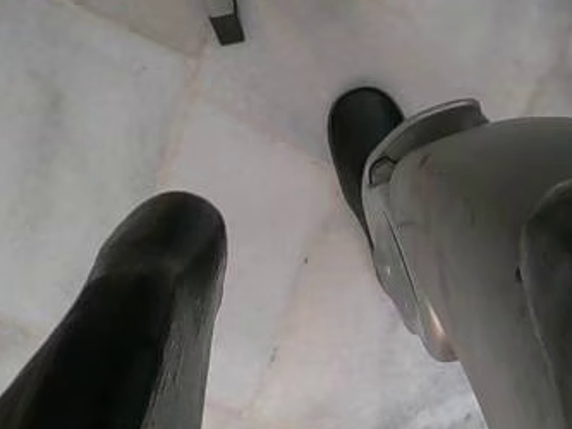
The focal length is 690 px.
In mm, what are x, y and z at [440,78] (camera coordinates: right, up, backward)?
(131, 115, -572)

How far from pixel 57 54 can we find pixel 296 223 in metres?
0.25

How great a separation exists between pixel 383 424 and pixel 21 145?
40.8cm

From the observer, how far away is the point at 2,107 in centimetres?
59.2

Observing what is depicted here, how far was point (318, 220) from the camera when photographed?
0.60 meters

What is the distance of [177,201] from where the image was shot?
99 mm

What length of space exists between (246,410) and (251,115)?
0.27m

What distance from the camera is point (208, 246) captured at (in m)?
0.10

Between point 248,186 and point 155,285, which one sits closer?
point 155,285

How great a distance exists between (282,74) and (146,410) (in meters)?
0.53

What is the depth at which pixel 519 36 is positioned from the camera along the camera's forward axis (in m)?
0.56

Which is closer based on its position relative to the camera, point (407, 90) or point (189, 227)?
point (189, 227)

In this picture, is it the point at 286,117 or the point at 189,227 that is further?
the point at 286,117

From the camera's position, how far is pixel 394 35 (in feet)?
1.86

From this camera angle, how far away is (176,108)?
0.58 metres

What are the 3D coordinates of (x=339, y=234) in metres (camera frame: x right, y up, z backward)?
(0.048, -0.018, -0.601)

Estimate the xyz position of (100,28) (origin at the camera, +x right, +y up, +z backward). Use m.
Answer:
(-0.152, 0.154, -0.573)

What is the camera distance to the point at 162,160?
0.59 meters

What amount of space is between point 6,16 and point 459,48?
37.7cm

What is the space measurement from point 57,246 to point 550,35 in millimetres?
461

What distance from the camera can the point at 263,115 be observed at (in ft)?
1.91
